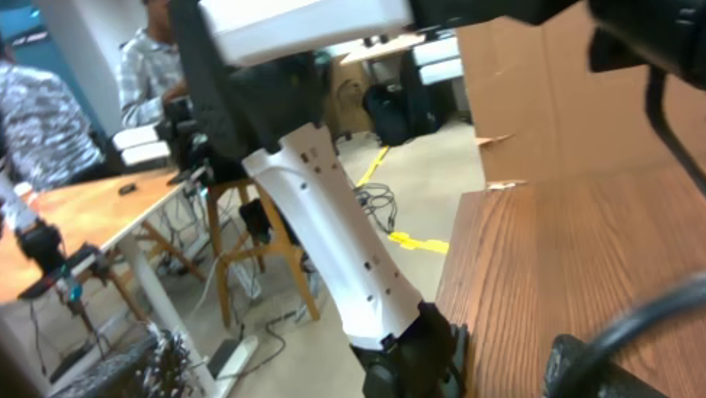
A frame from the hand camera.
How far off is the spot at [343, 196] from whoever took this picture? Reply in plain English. Its depth is about 402 mm.
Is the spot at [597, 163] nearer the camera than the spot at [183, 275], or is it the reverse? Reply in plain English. Should be the spot at [597, 163].
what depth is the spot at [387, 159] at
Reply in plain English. About 3821 mm.
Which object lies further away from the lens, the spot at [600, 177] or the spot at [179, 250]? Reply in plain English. I think the spot at [179, 250].
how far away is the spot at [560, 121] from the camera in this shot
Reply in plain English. The spot at [560, 121] sits about 855 mm away.
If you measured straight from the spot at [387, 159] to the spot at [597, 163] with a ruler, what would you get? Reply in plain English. Around 2969 mm.
